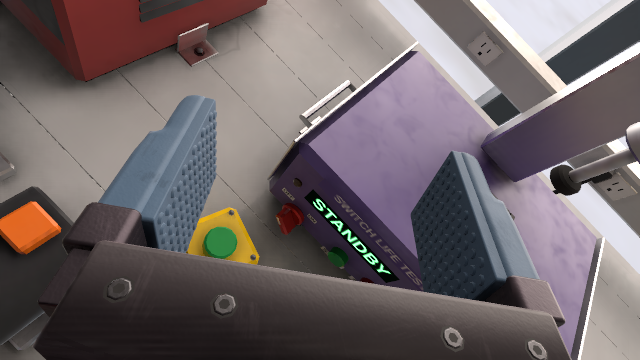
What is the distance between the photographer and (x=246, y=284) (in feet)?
0.207

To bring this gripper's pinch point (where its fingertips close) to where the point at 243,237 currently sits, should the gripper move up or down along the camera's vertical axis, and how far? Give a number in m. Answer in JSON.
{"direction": "down", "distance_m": 0.059}

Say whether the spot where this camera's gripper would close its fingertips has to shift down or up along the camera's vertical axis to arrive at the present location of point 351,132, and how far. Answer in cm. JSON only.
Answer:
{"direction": "up", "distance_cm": 4.0}

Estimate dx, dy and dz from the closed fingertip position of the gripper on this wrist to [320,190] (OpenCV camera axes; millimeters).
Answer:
(-2, 16, 187)

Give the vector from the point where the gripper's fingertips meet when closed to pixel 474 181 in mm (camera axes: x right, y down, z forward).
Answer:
(48, 7, -20)

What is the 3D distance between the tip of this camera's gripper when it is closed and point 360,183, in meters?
0.180

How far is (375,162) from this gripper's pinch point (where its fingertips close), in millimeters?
201

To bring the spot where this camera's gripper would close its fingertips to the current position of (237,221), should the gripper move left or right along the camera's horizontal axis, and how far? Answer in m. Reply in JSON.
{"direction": "left", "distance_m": 0.079}

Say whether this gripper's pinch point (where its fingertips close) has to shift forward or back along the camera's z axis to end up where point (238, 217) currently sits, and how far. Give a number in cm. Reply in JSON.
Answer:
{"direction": "forward", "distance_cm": 18.9}

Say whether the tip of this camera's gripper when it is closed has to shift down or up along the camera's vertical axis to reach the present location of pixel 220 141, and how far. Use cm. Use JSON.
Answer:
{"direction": "up", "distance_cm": 3.9}

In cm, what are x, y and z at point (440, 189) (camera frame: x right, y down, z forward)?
(4.4, 0.4, 12.5)

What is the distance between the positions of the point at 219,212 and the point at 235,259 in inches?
1.83

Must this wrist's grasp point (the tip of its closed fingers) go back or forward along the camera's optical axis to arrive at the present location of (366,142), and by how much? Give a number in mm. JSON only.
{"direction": "forward", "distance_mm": 199}

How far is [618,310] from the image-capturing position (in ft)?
1.905

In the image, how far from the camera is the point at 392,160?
1.099 ft

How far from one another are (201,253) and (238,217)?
47mm

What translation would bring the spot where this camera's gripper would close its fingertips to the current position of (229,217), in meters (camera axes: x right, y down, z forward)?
(-0.086, 0.041, 0.183)

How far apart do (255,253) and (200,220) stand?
58 mm

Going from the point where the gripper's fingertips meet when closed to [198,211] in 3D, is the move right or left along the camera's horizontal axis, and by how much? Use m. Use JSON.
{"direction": "left", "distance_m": 0.045}

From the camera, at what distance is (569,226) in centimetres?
41.2
